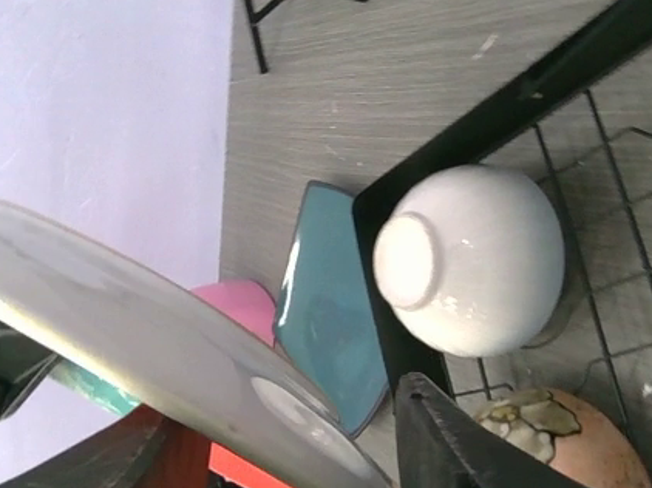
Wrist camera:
Question: If the white bowl @ (468, 257) were slid sideways to the farther side edge of the photo, which edge would it reach, right or left?
(A) left
(B) right
Answer: (A)

Question: In a 1x2 grid whose cells are indexed by increasing x, which cell contains the white bowl @ (468, 257), column 1 or column 0?
(A) column 0
(B) column 1
Answer: (B)

